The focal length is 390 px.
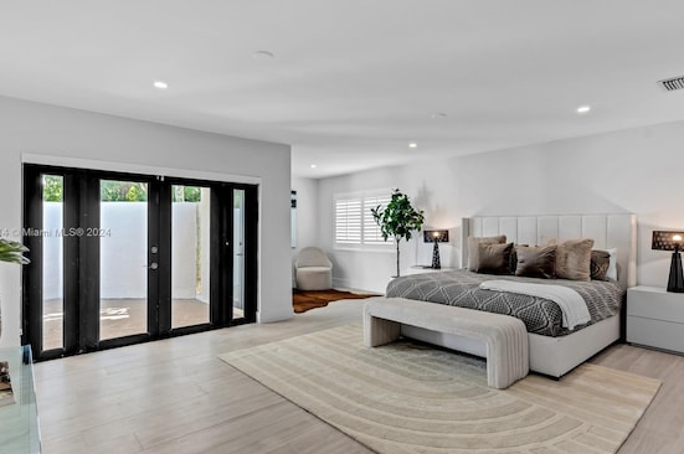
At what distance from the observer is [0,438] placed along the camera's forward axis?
1404 millimetres

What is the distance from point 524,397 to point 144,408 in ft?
9.44

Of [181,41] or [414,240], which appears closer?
[181,41]

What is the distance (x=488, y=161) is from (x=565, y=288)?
3026mm

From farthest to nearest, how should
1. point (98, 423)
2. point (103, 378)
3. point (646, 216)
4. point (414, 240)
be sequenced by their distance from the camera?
point (414, 240) > point (646, 216) > point (103, 378) > point (98, 423)

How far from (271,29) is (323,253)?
687cm

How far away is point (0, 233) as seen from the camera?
3715mm

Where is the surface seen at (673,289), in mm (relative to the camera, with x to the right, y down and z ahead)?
(3576, 676, 4139)

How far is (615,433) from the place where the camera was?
245cm

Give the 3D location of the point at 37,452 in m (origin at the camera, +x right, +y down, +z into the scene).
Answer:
(-1.03, 0.76, 1.33)

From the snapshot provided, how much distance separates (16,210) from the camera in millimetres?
3811

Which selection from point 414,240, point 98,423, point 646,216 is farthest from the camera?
point 414,240

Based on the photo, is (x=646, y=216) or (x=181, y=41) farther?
(x=646, y=216)

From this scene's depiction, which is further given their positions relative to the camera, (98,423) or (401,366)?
(401,366)

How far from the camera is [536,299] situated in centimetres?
348

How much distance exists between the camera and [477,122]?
4.60m

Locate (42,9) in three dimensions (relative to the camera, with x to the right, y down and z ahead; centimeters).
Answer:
(-172, -125, 231)

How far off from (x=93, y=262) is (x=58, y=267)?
309mm

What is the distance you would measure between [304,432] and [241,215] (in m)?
3.57

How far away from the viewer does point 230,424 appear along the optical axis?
8.70ft

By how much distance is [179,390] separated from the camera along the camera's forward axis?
10.6ft

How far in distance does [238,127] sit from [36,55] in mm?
2150

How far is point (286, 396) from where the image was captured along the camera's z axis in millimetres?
3075
